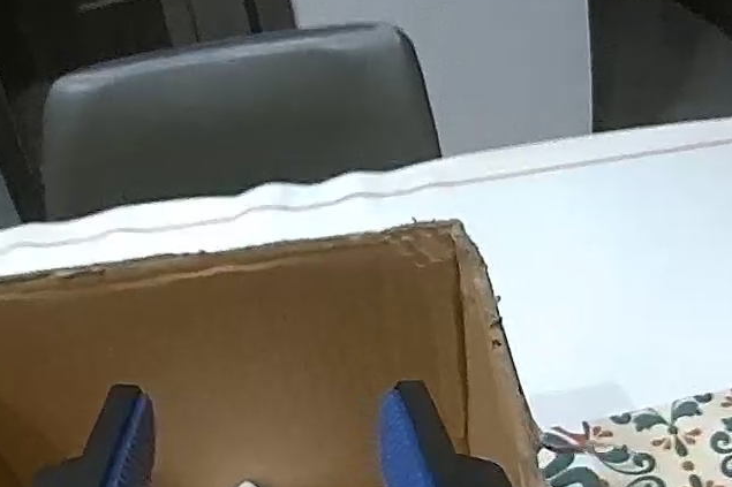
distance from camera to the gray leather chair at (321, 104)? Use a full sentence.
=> Seen from the camera, the gray leather chair at (321, 104) lies at a depth of 595 millimeters.
